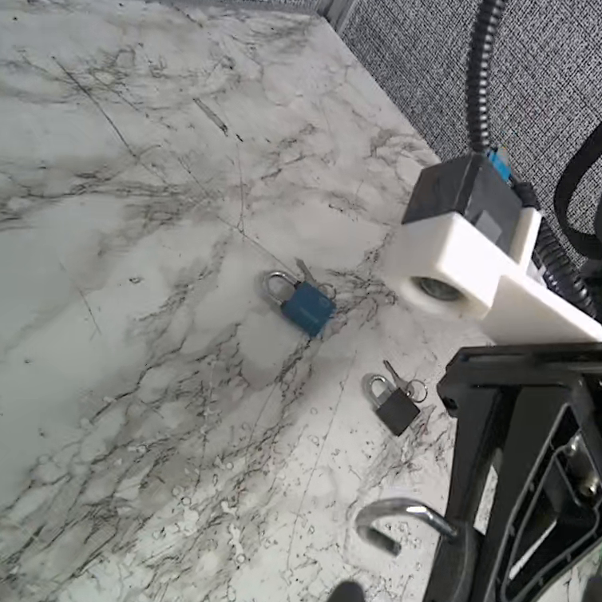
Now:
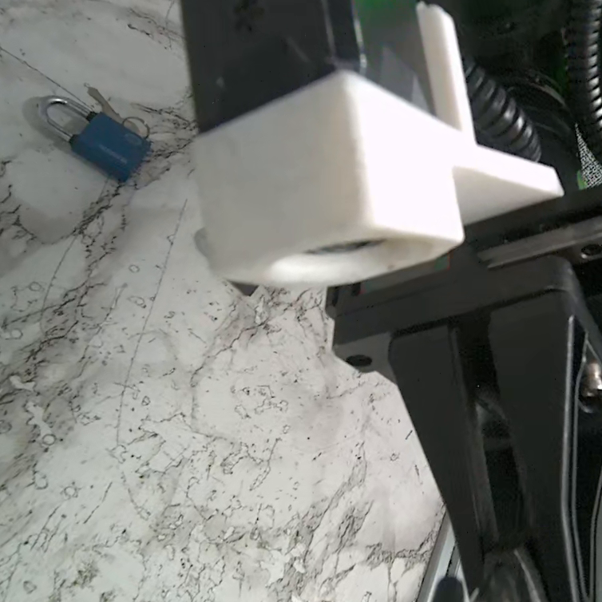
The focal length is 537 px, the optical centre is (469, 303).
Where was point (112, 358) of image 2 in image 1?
[291, 489]
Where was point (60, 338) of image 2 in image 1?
[257, 470]
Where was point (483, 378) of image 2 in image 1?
moved
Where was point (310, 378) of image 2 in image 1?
hidden
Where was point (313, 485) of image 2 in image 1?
out of view
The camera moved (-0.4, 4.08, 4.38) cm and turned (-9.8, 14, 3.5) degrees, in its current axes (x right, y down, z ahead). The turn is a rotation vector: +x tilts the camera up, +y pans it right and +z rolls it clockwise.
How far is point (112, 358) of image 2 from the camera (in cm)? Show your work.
Match in image 1: (291, 489)
Lens distortion: small, but non-square pixels can throw off triangulation
Depth by eye ≈ 30.4 cm
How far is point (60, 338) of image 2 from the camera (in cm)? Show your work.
Match in image 1: (257, 470)
Lens distortion: small, but non-square pixels can throw off triangulation
Depth by eye ≈ 28.9 cm
